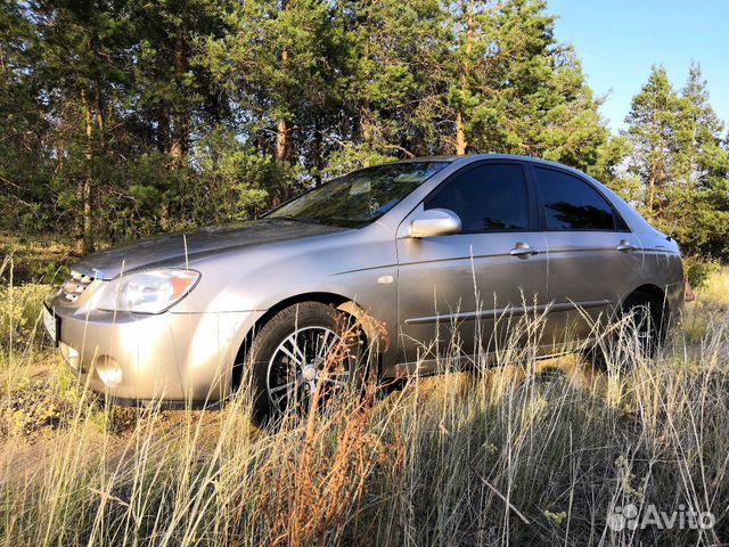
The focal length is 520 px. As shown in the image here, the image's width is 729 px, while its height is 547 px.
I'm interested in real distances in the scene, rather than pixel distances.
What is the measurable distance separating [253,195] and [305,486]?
968cm

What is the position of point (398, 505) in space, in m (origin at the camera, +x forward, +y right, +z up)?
(1.66, 0.11, -0.75)

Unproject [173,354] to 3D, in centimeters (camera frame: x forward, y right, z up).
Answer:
(241, -89, -38)

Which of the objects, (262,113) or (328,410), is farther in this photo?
(262,113)

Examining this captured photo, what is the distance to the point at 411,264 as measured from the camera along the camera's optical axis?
10.0 ft

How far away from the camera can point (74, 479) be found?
1.76 metres

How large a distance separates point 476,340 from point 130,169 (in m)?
7.98

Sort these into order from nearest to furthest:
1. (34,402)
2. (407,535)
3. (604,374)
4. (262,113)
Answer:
1. (407,535)
2. (34,402)
3. (604,374)
4. (262,113)

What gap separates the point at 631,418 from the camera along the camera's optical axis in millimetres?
2652

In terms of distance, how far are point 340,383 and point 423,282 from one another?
1105mm

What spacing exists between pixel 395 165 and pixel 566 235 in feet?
4.57

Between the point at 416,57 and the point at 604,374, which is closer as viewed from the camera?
the point at 604,374

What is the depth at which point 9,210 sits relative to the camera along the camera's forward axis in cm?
798

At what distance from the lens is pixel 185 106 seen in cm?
1147

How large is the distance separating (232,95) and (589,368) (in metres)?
11.3

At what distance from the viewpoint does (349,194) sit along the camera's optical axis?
376cm

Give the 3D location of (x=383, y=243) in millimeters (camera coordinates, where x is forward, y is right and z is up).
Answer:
(3008, 109, 176)

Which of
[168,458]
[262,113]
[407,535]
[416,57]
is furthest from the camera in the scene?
[416,57]

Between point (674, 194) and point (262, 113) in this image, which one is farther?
point (674, 194)

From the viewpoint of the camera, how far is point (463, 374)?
3.85 meters

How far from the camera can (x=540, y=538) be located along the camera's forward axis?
1.75 m

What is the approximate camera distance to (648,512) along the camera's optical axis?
1.80 metres

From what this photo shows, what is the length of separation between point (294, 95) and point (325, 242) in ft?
35.5
